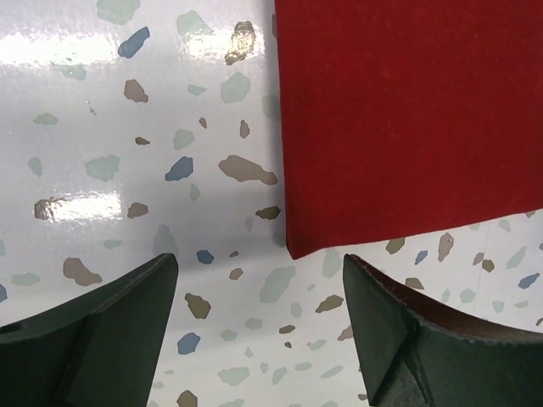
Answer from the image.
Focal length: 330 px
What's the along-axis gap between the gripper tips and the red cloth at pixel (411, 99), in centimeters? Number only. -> 7.7
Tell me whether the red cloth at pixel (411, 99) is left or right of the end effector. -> right
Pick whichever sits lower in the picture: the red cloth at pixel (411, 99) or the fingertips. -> the fingertips
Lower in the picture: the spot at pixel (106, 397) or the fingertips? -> the spot at pixel (106, 397)
